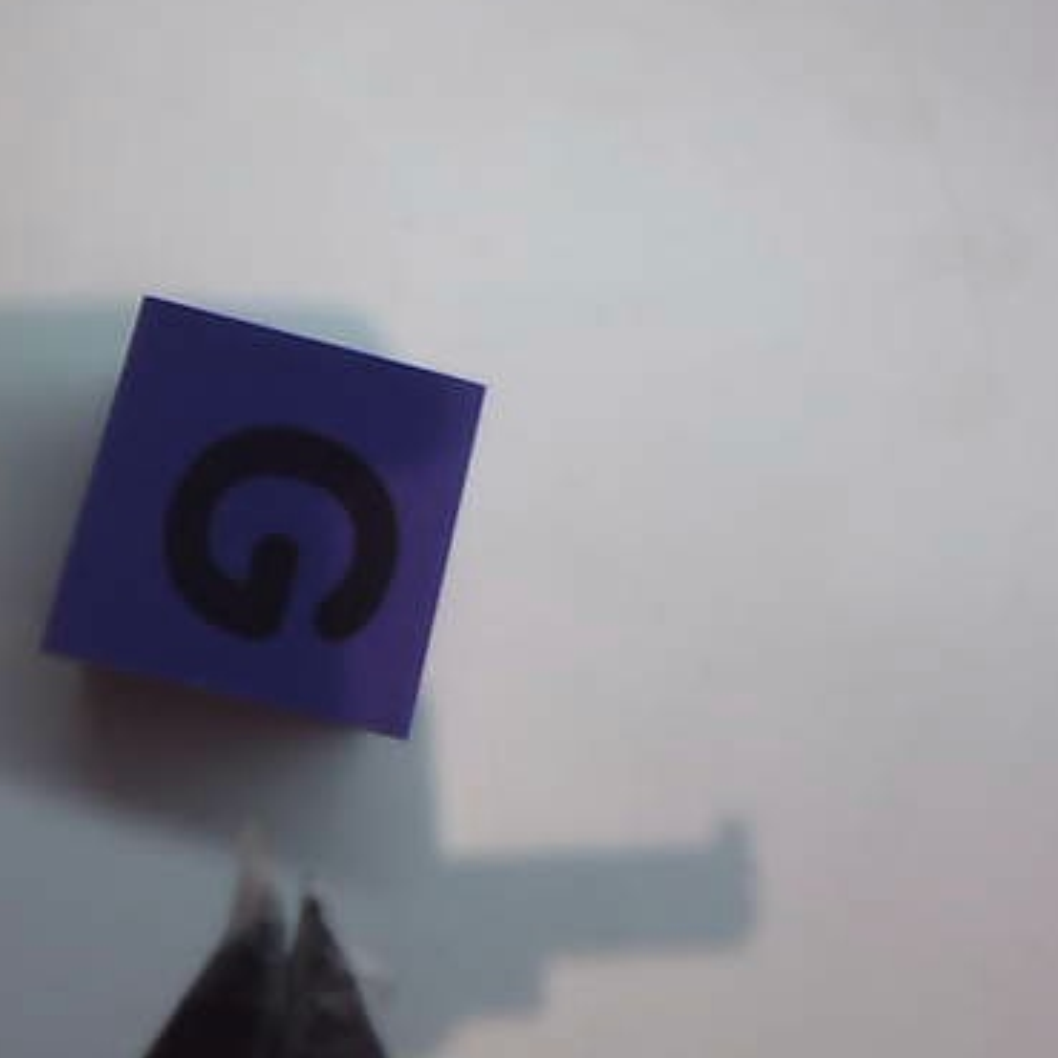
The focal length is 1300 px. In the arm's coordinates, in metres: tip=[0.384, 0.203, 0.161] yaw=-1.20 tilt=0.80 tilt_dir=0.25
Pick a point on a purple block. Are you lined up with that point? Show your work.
Purple block: at (265, 526)
Going straight down, the gripper lands at: (260, 811)
Offset right in the picture ≈ -0.002 m
Offset up in the picture ≈ 0.041 m
Picture right, in the arm's axes = (cos(yaw), sin(yaw)) = (cos(-1.20), sin(-1.20)) = (0.362, -0.932)
Picture up, in the arm's axes = (-sin(yaw), cos(yaw)) = (0.932, 0.362)
Move = offset right × picture right + offset up × picture up = -0.002 × (0.362, -0.932) + 0.041 × (0.932, 0.362) = (0.037, 0.017) m
Goal = tip + move = (0.384, 0.203) + (0.037, 0.017) = (0.421, 0.220) m
Distance to move = √(0.037² + 0.017²) = 0.041 m
Lined up (within 0.02 m)? 0.041 ≥ 0.02, so no
